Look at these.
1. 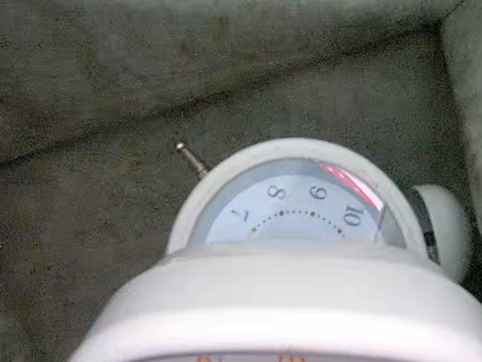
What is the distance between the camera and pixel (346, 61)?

around 19.5 cm

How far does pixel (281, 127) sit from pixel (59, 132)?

around 8.3 cm

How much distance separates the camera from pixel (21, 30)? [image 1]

around 12.0 cm

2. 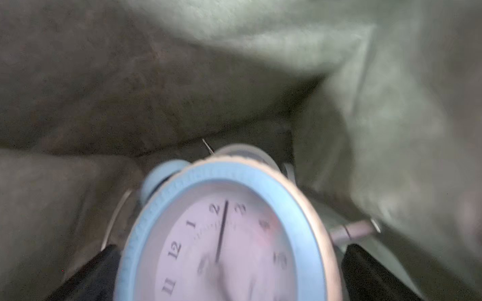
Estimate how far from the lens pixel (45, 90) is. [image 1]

around 14.9 cm

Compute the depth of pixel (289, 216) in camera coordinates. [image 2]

around 8.3 cm

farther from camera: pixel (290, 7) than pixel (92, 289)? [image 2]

yes

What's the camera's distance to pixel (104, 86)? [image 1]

around 15.5 cm

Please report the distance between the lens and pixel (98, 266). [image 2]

around 8.3 cm

